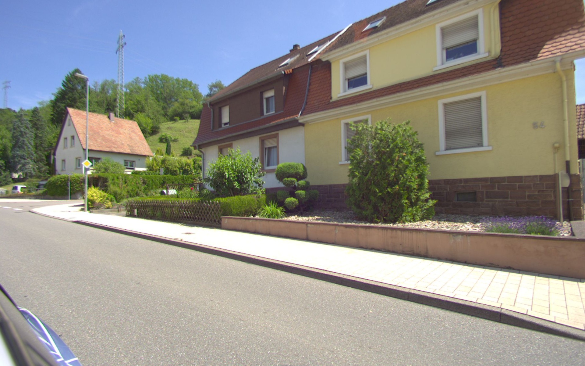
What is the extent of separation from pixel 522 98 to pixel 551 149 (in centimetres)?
149

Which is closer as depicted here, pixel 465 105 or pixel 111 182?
pixel 465 105

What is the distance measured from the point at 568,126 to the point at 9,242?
15.1 metres

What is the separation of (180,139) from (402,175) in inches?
2602

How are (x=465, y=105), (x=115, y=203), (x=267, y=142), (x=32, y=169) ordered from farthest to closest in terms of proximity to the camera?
(x=32, y=169) → (x=115, y=203) → (x=267, y=142) → (x=465, y=105)

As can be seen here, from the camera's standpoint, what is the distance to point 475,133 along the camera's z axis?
29.7ft

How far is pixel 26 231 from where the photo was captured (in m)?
10.8

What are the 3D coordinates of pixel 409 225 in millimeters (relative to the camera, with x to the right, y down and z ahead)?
(2923, 1016, 7328)

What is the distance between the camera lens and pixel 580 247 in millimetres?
4401

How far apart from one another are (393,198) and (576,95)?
16.4 feet

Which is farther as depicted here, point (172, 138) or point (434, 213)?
point (172, 138)

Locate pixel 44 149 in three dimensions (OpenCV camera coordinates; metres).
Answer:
(-45.24, -5.84, 56.49)

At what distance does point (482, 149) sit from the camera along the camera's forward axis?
343 inches

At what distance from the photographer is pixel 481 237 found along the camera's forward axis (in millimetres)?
5181

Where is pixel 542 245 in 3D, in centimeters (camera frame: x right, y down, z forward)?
(390, 95, 466)

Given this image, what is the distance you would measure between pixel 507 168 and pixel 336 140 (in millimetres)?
5719

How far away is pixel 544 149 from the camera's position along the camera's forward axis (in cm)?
784

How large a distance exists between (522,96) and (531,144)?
1296 mm

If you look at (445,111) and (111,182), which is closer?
(445,111)

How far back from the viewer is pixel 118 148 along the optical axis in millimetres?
40137

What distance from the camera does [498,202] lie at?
8.45 meters

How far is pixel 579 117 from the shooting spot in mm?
7443

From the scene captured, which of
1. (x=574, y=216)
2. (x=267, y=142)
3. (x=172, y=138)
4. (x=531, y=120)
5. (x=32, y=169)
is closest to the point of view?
(x=574, y=216)
